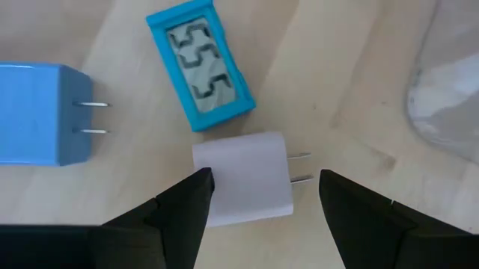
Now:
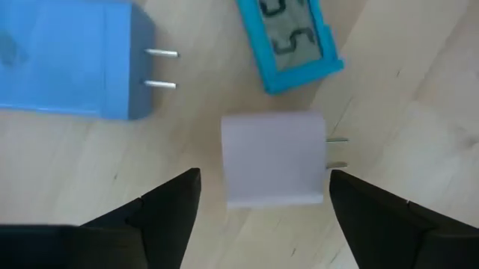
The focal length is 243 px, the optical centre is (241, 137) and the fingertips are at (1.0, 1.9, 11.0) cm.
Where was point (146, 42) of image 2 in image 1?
[81, 97]
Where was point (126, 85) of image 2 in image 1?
[56, 133]
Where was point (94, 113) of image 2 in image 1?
[28, 161]
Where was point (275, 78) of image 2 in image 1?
[197, 119]
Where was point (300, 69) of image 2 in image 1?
[219, 109]
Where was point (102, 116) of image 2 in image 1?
[35, 163]
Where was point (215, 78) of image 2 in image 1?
[150, 124]
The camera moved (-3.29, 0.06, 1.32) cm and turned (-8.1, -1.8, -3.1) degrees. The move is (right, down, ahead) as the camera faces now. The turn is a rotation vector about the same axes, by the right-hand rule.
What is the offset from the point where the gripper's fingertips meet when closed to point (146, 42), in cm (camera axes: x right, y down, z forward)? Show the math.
Same point in image 1: (81, 97)
Lens distortion: small
With the camera's turn undone = (81, 97) rotated by (8.1, 1.8, 3.1) degrees = (90, 53)
Parallax in x = 90 - 146 = -56 px
Pixels from centre = 90 - 241 = -151 px
Depth = (focal length × move right - pixels from centre × move ahead) / parallax = (243 × (-3.29) - (-151) × 1.32) / (-56) = (-799.47 - (-199.32)) / (-56) = -600.15 / (-56) = 10.7 cm
Right of the camera = (x - centre x) × depth / focal length = (146 - 241) × 10.7 / 243 = -4.2 cm
Down from the camera = (y - centre y) × depth / focal length = (42 - 137) × 10.7 / 243 = -4.2 cm
From the fingertips = (right, down, depth) - fingertips = (-4.2, -4.2, 10.7) - (1.0, 1.9, 11.0) = (-5.2, -6.1, -0.3) cm
Is that point where the fingertips would close? no
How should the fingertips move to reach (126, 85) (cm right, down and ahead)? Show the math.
Same point in image 1: (56, 133)
Lens distortion: small
With the camera's turn undone = (56, 133) rotated by (8.1, 1.8, 3.1) degrees = (67, 89)
Parallax in x = 67 - 126 = -59 px
Pixels from centre = 67 - 241 = -174 px
Depth = (focal length × move right - pixels from centre × move ahead) / parallax = (243 × (-3.29) - (-174) × 1.32) / (-59) = (-799.47 - (-229.68)) / (-59) = -569.79 / (-59) = 9.7 cm
Right of the camera = (x - centre x) × depth / focal length = (126 - 241) × 9.7 / 243 = -4.6 cm
Down from the camera = (y - centre y) × depth / focal length = (85 - 137) × 9.7 / 243 = -2.1 cm
From the fingertips = (right, down, depth) - fingertips = (-4.6, -2.1, 9.7) - (1.0, 1.9, 11.0) = (-5.6, -4.0, -1.3) cm
Is that point where the fingertips would close? no
